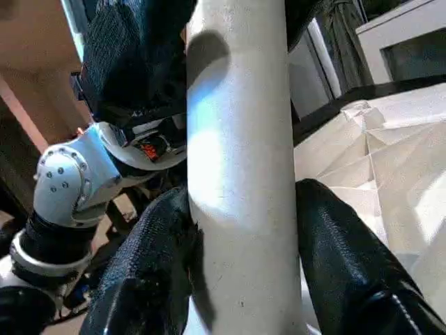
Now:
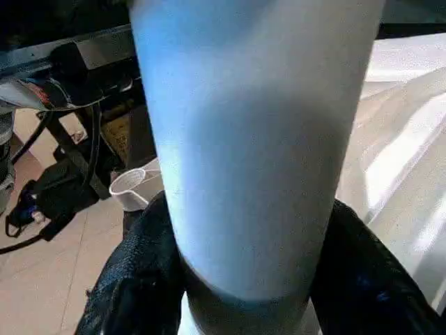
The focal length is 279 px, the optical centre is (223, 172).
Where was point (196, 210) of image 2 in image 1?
[237, 169]
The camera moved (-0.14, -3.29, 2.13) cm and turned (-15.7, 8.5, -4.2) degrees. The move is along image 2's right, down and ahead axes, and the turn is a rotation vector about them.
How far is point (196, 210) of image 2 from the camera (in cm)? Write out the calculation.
In image 1: (237, 169)
Lens distortion: small
Corrected for the turn = (237, 169) rotated by (15.7, -8.5, 4.2) degrees = (198, 90)
Disparity in y = 90 − 210 = -120 px
Pixels from centre = 90 − 172 = -82 px
Depth = (focal length × move down − pixels from centre × move ahead) / disparity = (279 × (-3.29) − (-82) × 2.13) / (-120) = (-917.91 − (-174.66)) / (-120) = -743.25 / (-120) = 6.2 cm
